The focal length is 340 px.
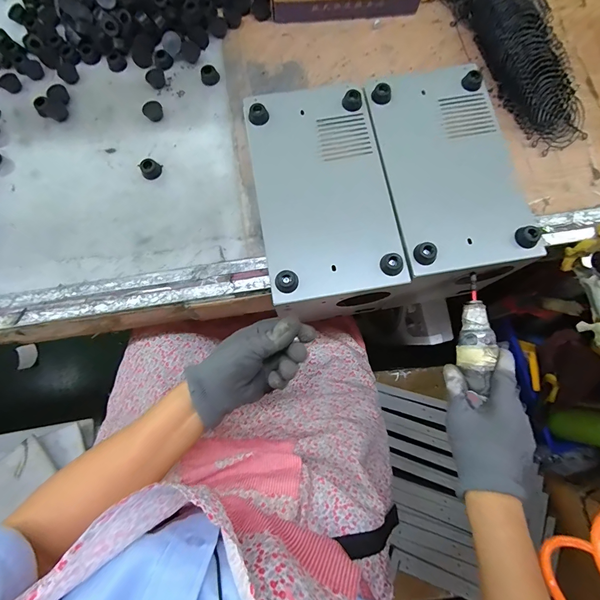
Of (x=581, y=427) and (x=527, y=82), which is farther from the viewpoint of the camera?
(x=581, y=427)

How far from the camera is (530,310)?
0.616 m

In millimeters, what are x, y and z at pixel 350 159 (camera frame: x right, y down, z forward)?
(61, -170, 407)

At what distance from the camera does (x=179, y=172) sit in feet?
1.389

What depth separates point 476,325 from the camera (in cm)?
37.7

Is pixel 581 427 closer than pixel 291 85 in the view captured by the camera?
No

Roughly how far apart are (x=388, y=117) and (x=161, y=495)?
458 millimetres

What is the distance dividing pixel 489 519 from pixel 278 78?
55.7 centimetres

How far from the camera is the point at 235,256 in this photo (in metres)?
0.396

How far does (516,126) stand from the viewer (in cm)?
42.9

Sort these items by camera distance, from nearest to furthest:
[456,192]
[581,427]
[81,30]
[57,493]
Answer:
[57,493], [456,192], [81,30], [581,427]

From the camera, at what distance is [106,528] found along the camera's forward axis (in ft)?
0.673

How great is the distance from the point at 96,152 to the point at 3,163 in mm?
113

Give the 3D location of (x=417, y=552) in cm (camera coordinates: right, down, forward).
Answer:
(20.4, 43.8, 58.3)

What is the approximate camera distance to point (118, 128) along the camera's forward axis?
436 mm

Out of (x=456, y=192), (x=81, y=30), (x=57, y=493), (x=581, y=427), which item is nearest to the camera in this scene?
(x=57, y=493)

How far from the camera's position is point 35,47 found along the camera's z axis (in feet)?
1.430

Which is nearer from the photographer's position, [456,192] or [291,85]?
[456,192]

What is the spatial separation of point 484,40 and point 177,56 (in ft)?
1.336

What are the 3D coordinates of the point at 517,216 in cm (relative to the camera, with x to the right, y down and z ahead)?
(24.9, -9.6, 38.5)

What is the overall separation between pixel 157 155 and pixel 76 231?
13.6 cm

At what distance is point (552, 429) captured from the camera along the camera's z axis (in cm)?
66.6

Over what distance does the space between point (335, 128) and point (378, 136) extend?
55 mm
